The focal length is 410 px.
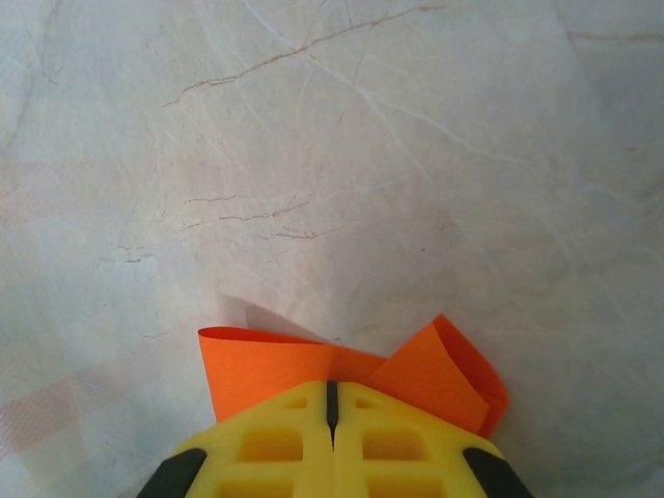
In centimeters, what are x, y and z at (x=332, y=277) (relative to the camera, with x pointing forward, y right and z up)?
(8.7, 0.1, -0.6)

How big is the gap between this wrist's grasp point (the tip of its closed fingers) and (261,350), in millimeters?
22

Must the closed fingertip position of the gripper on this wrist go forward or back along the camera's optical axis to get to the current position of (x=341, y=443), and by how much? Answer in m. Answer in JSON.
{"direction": "back", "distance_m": 0.029}

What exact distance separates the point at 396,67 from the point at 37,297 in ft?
0.667

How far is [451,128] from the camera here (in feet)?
0.214

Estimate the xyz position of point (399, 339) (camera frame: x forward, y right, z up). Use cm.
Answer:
(8.1, 1.4, -1.8)

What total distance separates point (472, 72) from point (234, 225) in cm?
6.3

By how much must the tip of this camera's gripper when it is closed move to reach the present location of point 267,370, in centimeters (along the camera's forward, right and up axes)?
(0.8, -1.6, 0.5)

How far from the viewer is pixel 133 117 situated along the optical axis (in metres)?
0.114

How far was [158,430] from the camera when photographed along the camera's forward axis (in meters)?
0.154

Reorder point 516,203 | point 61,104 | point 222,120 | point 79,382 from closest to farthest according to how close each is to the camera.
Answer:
1. point 516,203
2. point 222,120
3. point 61,104
4. point 79,382

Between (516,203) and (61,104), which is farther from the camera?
(61,104)

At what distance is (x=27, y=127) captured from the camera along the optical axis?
0.155m

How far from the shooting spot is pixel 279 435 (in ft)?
0.230

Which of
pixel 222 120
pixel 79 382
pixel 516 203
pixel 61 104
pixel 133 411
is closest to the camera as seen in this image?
pixel 516 203

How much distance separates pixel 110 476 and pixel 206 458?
0.595ft

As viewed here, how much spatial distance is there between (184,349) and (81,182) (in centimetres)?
6.9

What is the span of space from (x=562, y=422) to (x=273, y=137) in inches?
2.97

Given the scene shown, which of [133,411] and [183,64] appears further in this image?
[133,411]

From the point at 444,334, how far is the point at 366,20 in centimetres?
5.7

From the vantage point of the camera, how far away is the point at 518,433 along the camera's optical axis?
0.071 meters

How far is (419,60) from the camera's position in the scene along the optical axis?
0.065 meters

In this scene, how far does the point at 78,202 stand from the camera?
5.74 inches

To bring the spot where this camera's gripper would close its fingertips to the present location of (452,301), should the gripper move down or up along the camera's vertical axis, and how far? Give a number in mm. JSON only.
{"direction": "up", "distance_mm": 26}

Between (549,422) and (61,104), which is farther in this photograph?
(61,104)

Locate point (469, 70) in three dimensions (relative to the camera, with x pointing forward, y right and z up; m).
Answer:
(0.061, 0.022, 0.027)

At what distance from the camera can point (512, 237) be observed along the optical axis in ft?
0.210
